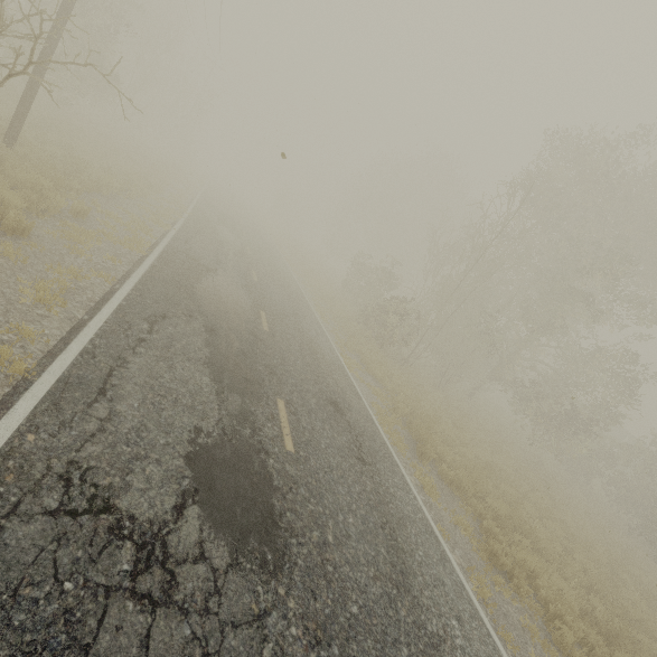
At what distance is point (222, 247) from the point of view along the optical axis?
16224mm

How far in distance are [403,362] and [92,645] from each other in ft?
64.8

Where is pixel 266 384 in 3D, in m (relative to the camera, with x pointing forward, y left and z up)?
(7.69, 1.34, -1.20)

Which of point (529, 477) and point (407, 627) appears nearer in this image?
point (407, 627)

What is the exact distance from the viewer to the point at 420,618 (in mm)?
4912

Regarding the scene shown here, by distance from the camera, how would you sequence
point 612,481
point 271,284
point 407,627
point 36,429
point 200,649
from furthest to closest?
point 612,481, point 271,284, point 407,627, point 36,429, point 200,649

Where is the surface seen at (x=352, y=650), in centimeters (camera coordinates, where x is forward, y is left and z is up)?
(384, -24, -339)

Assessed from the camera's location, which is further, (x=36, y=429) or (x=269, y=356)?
(x=269, y=356)

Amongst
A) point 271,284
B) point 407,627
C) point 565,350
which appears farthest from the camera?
point 565,350

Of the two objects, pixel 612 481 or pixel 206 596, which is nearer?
pixel 206 596

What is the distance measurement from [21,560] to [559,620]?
31.0ft

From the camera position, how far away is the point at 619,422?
20.0 meters

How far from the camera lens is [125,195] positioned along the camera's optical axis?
1448 cm

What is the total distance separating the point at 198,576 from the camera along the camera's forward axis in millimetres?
3468

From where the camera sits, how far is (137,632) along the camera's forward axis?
283 centimetres

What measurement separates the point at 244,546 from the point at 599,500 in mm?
26776

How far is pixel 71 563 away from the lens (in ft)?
9.65

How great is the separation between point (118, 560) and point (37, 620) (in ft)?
2.16

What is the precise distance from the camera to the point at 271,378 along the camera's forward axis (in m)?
8.05

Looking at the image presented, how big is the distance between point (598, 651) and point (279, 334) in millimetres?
10071

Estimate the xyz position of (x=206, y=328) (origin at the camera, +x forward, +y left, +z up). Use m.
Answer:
(8.18, 2.82, 0.01)
